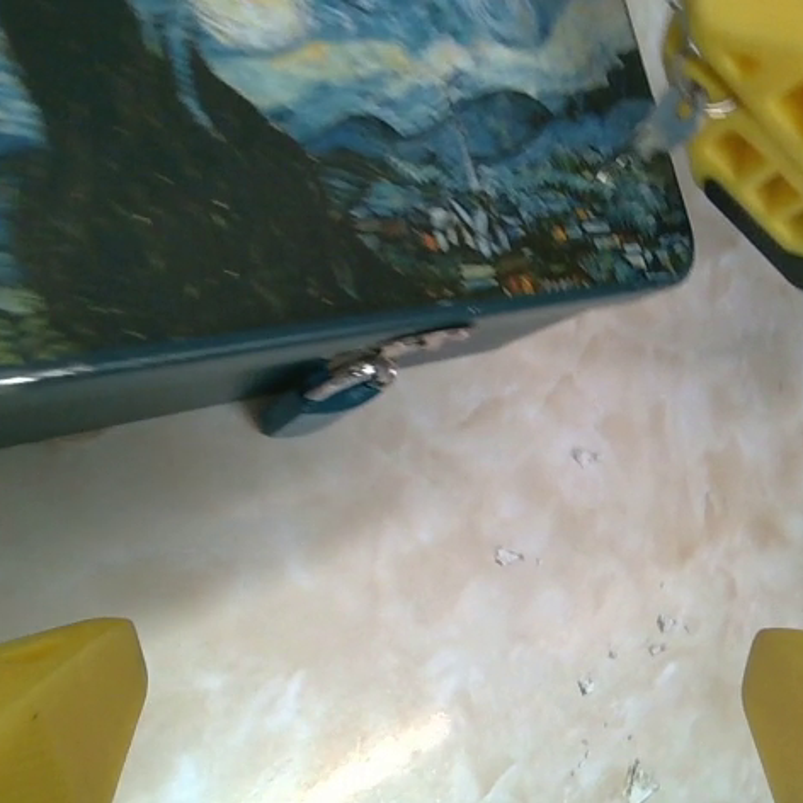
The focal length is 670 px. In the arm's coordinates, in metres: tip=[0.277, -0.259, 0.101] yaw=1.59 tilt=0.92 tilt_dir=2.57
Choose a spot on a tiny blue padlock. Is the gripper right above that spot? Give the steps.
Tiny blue padlock: pixel (327, 387)
Spot straight below the gripper: (229, 631)
Error right in the picture: about 0.003 m
Error up in the picture: about 0.053 m
Picture right, in the arm's axes = (cos(yaw), sin(yaw)) = (cos(1.59), sin(1.59)) = (-0.019, 1.000)
Picture up, in the arm's axes = (-sin(yaw), cos(yaw)) = (-1.000, -0.019)
Move = error right * picture right + error up * picture up = 0.003 * (-0.019, 1.000) + 0.053 * (-1.000, -0.019) = (-0.053, 0.002) m
New position = tip + move = (0.277, -0.259) + (-0.053, 0.002) = (0.224, -0.257) m
Length of the move = sqrt((-0.053)^2 + 0.002^2) = 0.053 m
Lined up (within 0.02 m)? 0.053 >= 0.02, so no
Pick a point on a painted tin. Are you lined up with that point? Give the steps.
Painted tin: pixel (247, 187)
Spot straight below the gripper: (229, 631)
Error right in the picture: about -0.031 m, after correcting for the viewing angle (in raw pixels, the point is right of the landing spot)
Error up in the picture: about 0.069 m
Picture right, in the arm's axes = (cos(yaw), sin(yaw)) = (cos(1.59), sin(1.59)) = (-0.019, 1.000)
Picture up, in the arm's axes = (-sin(yaw), cos(yaw)) = (-1.000, -0.019)
Move = error right * picture right + error up * picture up = -0.031 * (-0.019, 1.000) + 0.069 * (-1.000, -0.019) = (-0.068, -0.032) m
New position = tip + move = (0.277, -0.259) + (-0.068, -0.032) = (0.209, -0.291) m
Length of the move = sqrt((-0.068)^2 + (-0.032)^2) = 0.075 m
Lined up (within 0.02 m)? 0.075 >= 0.02, so no
